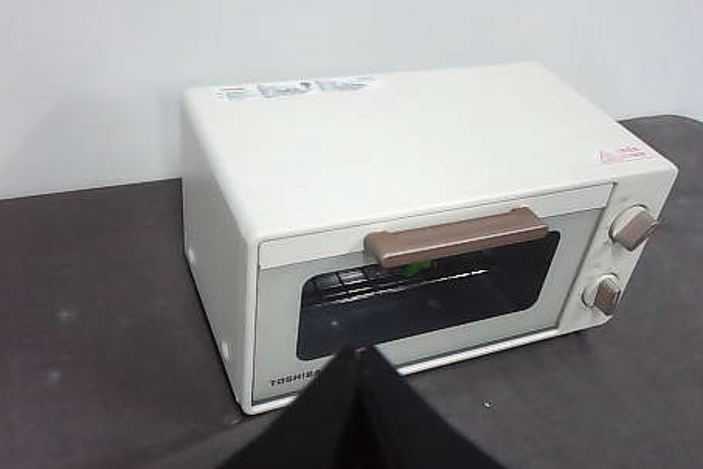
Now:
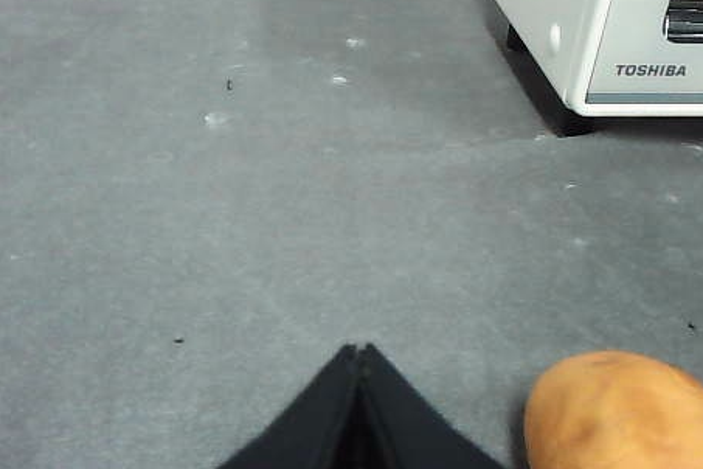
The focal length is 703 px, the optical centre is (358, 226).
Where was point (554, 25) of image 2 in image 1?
[224, 338]
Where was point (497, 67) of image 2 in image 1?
[194, 327]
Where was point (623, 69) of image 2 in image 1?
[274, 381]
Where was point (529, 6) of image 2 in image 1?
[209, 297]
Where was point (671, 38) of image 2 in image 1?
[304, 358]
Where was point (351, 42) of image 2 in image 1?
[62, 316]
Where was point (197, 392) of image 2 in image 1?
out of view
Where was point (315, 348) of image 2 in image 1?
out of view
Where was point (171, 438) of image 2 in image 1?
out of view
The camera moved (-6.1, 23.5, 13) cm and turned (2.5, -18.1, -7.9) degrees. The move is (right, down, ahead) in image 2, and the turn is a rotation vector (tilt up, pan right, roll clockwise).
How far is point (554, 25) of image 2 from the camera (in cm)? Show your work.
Match in image 1: (224, 338)
Lens distortion: small
With the camera's turn undone = (224, 338) rotated by (-2.5, 18.1, 7.9) degrees = (431, 364)
Disparity in y = 364 − 25 = 339 px
Pixels from centre = 364 − 226 = 138 px
Depth = (focal length × move down − pixels from centre × move ahead) / disparity = (703 × 23.5 − 138 × 13) / 339 = (16520.5 − 1794) / 339 = 14726.5 / 339 = 43.4 cm
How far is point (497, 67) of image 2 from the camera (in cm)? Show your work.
Match in image 1: (194, 327)
Lens distortion: small
With the camera's turn undone = (194, 327) rotated by (-2.5, 18.1, 7.9) degrees = (404, 348)
Disparity in y = 348 − 67 = 281 px
Pixels from centre = 348 − 226 = 122 px
Depth = (focal length × move down − pixels from centre × move ahead) / disparity = (703 × 23.5 − 122 × 13) / 281 = (16520.5 − 1586) / 281 = 14934.5 / 281 = 53.1 cm
